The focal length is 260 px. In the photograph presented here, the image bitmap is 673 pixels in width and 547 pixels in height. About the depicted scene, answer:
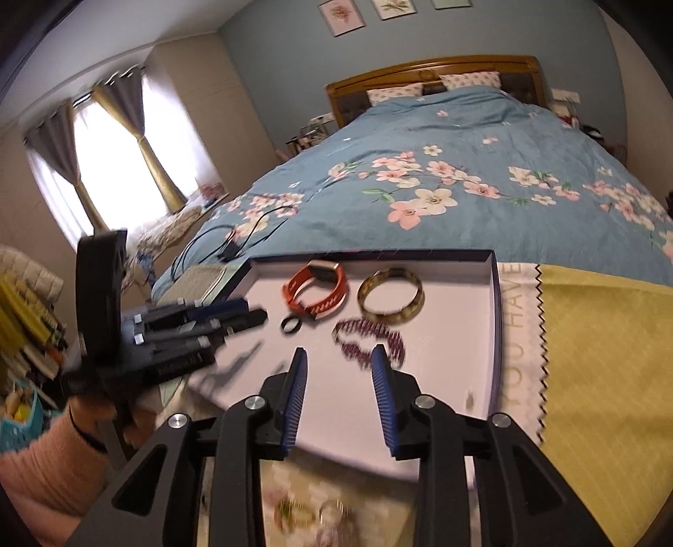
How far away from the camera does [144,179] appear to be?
5.864ft

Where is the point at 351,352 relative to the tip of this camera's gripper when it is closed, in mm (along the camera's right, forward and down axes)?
(10, 82, 14)

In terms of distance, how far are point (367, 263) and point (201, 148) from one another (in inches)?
98.09

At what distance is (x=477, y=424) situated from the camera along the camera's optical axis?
69 millimetres

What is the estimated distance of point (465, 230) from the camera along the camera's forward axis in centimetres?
37.9

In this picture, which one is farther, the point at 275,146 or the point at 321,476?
the point at 275,146

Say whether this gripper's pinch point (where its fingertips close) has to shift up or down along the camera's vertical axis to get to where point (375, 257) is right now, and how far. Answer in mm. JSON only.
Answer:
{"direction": "up", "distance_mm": 71}

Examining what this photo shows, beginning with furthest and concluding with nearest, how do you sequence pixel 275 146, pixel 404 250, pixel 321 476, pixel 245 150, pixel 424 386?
pixel 275 146
pixel 245 150
pixel 404 250
pixel 424 386
pixel 321 476

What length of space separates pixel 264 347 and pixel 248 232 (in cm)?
62.1

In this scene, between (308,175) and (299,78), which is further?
(299,78)

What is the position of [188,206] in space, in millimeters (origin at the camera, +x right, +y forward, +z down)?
(-1481, 2150, -837)

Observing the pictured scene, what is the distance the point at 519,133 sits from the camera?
713 mm

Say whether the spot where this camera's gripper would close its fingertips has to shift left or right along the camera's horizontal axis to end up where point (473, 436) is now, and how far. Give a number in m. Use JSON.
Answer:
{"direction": "right", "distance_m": 0.042}

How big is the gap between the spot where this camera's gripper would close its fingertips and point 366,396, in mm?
67

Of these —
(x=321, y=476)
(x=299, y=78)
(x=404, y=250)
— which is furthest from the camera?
(x=299, y=78)

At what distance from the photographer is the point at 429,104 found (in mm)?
1300

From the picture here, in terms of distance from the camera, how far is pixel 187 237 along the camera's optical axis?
194.0 cm

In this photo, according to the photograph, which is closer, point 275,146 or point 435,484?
point 435,484

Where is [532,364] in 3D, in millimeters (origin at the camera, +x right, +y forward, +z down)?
(141, 143, 53)

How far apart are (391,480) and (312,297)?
19.7 cm

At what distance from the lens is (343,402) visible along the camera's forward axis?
0.594 feet

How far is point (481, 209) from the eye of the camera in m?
0.41

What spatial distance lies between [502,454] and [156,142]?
2898 millimetres

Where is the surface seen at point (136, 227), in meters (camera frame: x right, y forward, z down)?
(-1.880, 1.810, -0.600)

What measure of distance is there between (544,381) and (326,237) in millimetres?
435

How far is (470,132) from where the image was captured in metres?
0.84

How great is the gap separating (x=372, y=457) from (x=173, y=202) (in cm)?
267.6
